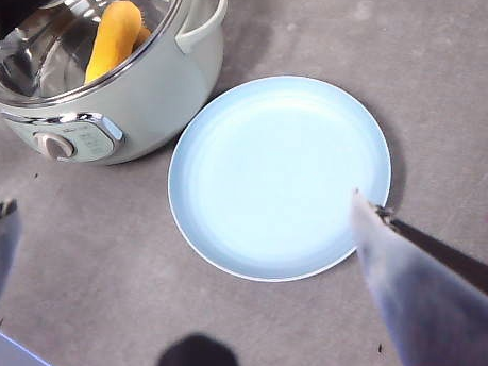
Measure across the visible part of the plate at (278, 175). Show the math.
Actual span: about 19.7 cm
Edge pixels: (216, 266), (340, 88)
Span in the image = sqrt((340 - 216)^2 + (266 - 88)^2) = 217 px
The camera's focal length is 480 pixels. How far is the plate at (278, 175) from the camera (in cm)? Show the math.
Depth = focal length * actual span / span in the image = 480 * 19.7 / 217 = 43.6 cm
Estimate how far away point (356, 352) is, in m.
0.358
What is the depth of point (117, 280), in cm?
45.2
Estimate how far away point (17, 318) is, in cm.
46.8
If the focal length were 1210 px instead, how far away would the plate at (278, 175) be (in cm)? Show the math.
Depth = focal length * actual span / span in the image = 1210 * 19.7 / 217 = 109.8 cm
